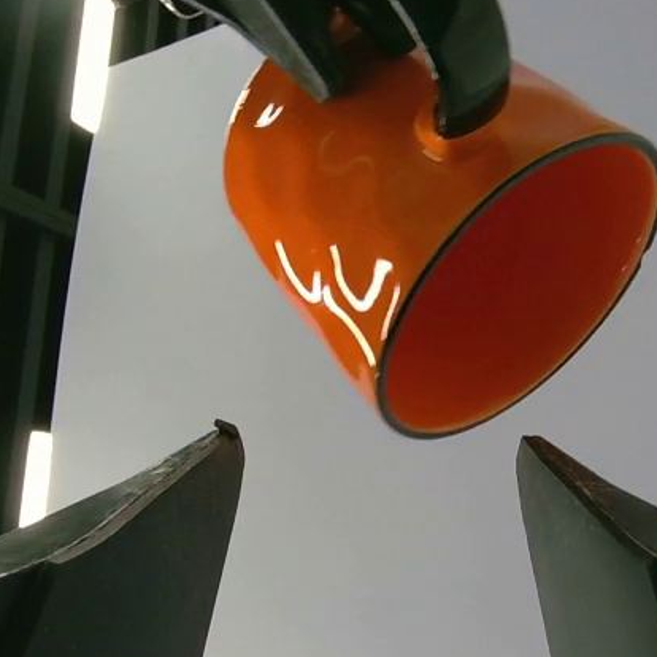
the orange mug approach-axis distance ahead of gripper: 6.3 cm.
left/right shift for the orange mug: Right 3.1 cm.
